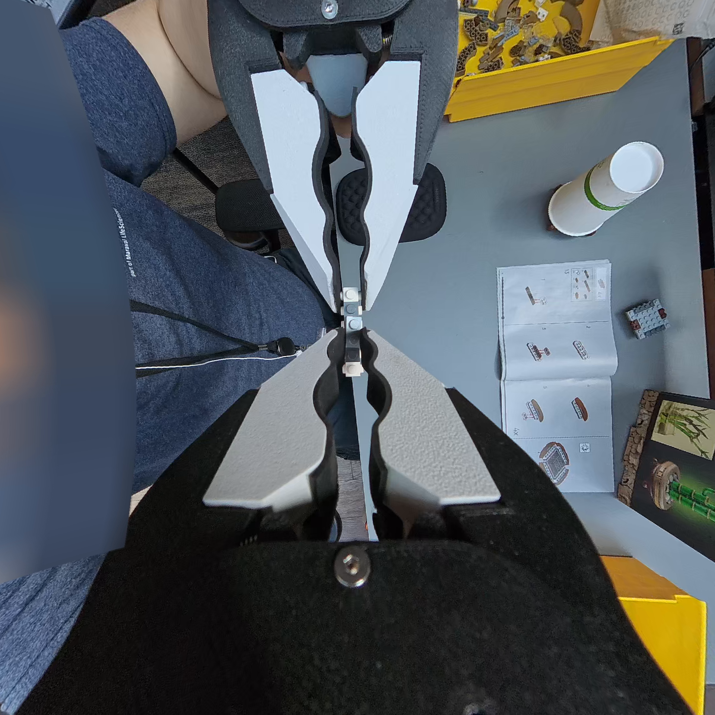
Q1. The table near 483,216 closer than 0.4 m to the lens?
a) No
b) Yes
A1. a) No

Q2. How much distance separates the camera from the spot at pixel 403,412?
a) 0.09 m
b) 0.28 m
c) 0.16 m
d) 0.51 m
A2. a) 0.09 m

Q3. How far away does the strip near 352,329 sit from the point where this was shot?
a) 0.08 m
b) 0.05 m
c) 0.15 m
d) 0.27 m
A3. c) 0.15 m

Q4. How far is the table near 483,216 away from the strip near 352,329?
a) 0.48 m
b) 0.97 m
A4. a) 0.48 m

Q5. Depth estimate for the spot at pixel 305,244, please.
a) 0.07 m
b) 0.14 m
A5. b) 0.14 m

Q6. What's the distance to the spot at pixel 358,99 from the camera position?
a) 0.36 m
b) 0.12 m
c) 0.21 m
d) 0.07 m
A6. b) 0.12 m

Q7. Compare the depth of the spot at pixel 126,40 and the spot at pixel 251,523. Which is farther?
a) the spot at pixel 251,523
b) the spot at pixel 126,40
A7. b) the spot at pixel 126,40

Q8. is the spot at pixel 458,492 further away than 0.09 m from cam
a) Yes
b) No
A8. b) No

